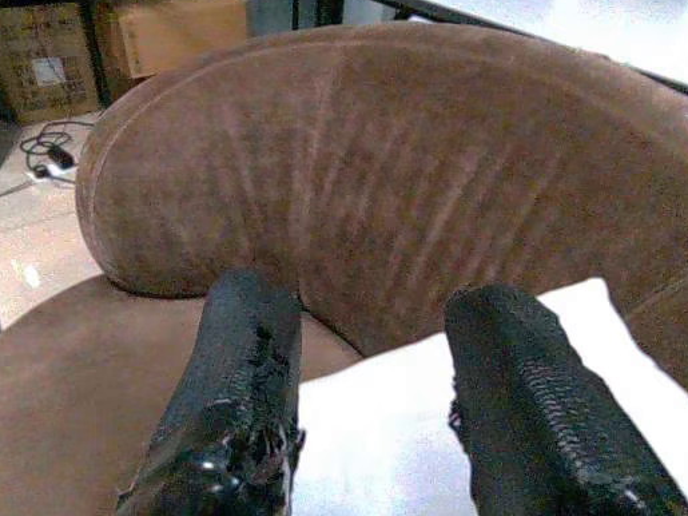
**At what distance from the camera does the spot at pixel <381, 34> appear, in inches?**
About 25.3 inches.

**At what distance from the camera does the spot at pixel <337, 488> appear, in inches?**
About 10.8 inches.

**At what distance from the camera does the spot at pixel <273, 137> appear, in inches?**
About 25.8 inches.

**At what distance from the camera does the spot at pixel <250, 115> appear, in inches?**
About 25.7 inches.

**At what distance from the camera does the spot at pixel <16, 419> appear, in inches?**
About 21.5 inches.

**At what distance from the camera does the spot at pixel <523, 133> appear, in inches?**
About 20.2 inches.

